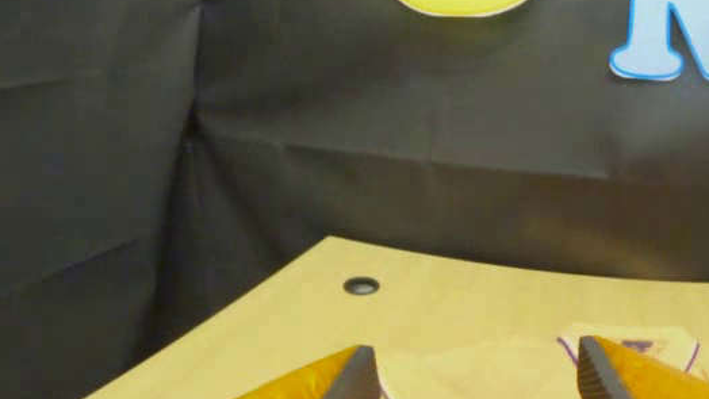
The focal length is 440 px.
Find the depth of the spot at (222, 145).
[a] 327 mm
[b] 186 mm
[c] 573 mm
[d] 1004 mm
d
How far does the camera sit from the spot at (345, 127)?
[a] 1501 mm
[b] 824 mm
b
Does the spot at (462, 152) sit beyond the 300 mm mark from the camera?
[a] Yes
[b] No
a
Say the depth of the spot at (213, 263).
[a] 592 mm
[b] 160 mm
[c] 308 mm
[d] 1138 mm
d
